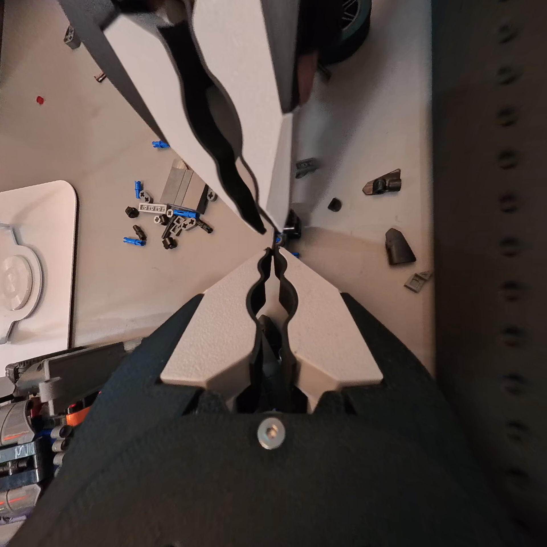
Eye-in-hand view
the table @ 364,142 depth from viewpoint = 15.7 centimetres
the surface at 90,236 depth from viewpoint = 23.9 centimetres
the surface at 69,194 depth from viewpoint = 24.8 centimetres
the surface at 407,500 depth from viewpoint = 4.0 centimetres
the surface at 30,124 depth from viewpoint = 28.2 centimetres
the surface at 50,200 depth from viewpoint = 25.7 centimetres
